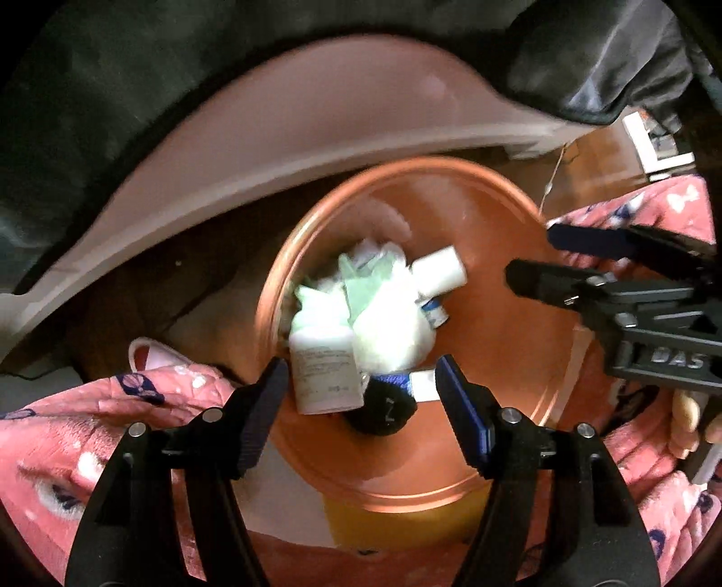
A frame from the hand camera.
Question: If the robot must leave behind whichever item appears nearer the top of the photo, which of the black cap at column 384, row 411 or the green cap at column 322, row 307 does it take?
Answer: the black cap

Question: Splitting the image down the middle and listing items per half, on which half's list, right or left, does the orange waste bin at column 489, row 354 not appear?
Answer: left

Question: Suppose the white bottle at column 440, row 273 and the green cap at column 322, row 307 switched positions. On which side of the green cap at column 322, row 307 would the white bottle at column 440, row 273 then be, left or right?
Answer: left

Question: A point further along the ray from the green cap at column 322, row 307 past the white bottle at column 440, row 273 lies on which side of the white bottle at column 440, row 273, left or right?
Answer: right

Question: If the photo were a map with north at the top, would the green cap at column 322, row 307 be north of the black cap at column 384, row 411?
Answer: yes

